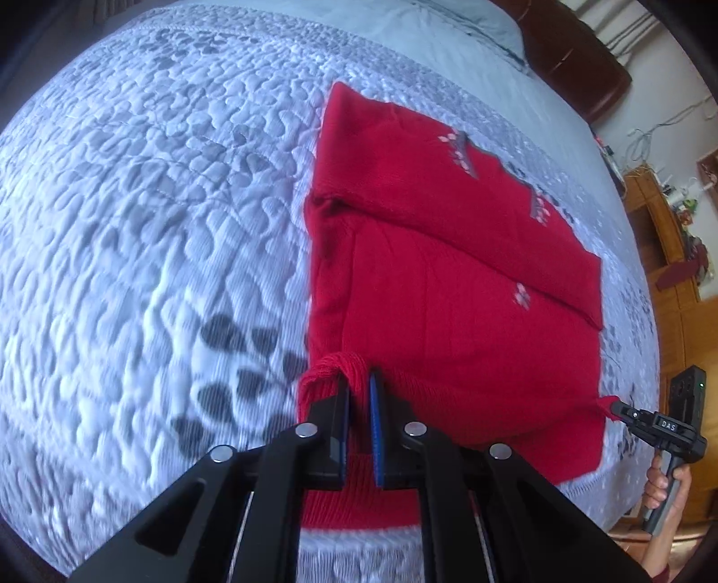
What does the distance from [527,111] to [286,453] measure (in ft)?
2.824

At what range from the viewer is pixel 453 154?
28.7 centimetres

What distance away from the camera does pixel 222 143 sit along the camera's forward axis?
0.568 ft

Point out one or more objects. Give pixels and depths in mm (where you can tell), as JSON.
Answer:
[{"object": "wooden cabinet", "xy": [669, 251]}, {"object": "brown headboard", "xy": [578, 58]}, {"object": "red knitted sweater", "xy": [449, 291], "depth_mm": 207}, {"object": "pale grey quilted bedspread", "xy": [148, 232], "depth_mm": 131}]

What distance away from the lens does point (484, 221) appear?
0.253m

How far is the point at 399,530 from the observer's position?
140 millimetres

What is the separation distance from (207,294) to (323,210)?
0.312 ft

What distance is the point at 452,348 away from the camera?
0.627ft

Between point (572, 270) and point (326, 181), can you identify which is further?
point (572, 270)

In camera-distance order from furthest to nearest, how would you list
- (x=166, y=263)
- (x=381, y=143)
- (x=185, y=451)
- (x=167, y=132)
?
(x=381, y=143)
(x=167, y=132)
(x=166, y=263)
(x=185, y=451)

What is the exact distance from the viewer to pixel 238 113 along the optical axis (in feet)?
0.609

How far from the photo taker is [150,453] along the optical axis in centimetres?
9.8

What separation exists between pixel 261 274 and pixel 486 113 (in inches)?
20.09

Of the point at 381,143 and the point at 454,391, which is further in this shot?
the point at 381,143

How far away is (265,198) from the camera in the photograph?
17.8 centimetres

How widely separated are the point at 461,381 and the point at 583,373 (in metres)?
0.240

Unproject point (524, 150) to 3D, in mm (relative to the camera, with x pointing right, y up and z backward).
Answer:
(322, 299, -400)

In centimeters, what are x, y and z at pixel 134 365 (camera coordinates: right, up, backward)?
(-11.9, -3.2, -10.9)
